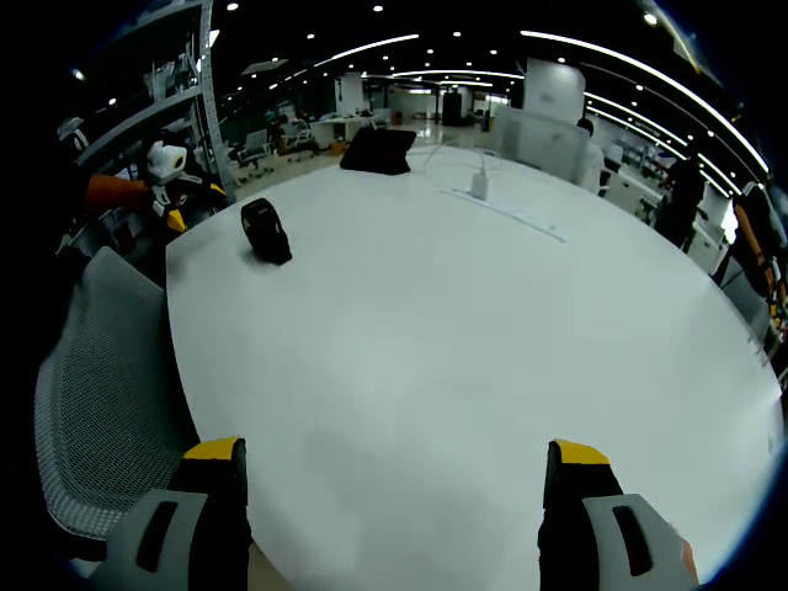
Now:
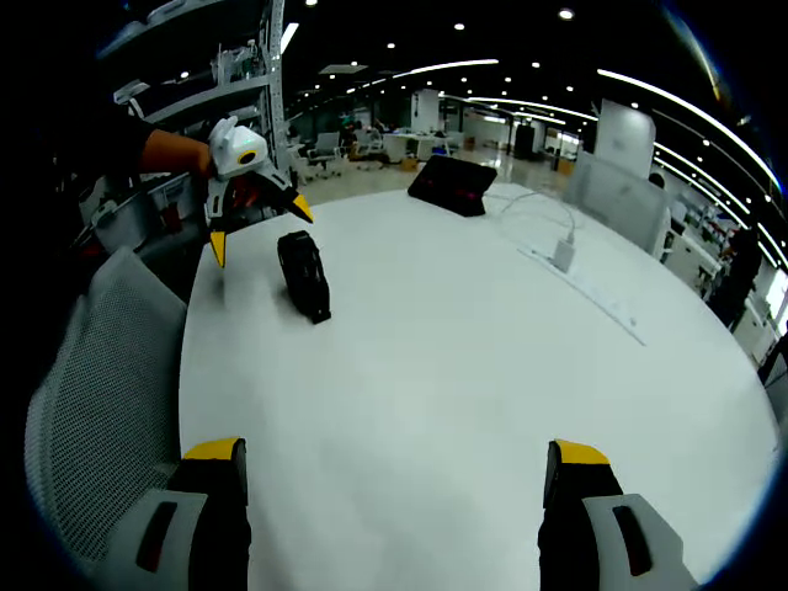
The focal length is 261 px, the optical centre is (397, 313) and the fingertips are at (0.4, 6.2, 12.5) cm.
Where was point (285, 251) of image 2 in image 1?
[248, 216]
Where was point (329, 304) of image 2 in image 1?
[289, 249]
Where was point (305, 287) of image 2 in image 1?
[267, 241]
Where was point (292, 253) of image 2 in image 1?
[255, 213]
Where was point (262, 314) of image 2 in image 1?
[235, 272]
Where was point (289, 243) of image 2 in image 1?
[251, 208]
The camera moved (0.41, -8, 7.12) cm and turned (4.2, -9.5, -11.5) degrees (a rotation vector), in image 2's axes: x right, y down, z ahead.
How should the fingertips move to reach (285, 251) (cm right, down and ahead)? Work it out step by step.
Match in image 1: (248, 216)
Lens distortion: too large to triangulate
Depth ~ 28.8 cm
Right of the camera ~ -13.5 cm
Down from the camera ~ -7.5 cm
From the fingertips = (right, down, depth) - fingertips = (-13.5, -7.5, 28.8) - (0.4, 6.2, 12.5) = (-13.9, -13.7, 16.3) cm
Between the fingers? no
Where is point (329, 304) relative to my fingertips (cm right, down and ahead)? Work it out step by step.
Match in image 1: (289, 249)
Lens distortion: too large to triangulate
Depth ~ 30.6 cm
Right of the camera = (x - centre x) * depth / focal length = (329 - 397) * 30.6 / 261 = -8.0 cm
Down from the camera = (y - centre y) * depth / focal length = (304 - 313) * 30.6 / 261 = -1.1 cm
From the fingertips = (right, down, depth) - fingertips = (-8.0, -1.1, 30.6) - (0.4, 6.2, 12.5) = (-8.4, -7.3, 18.1) cm
Between the fingers? no
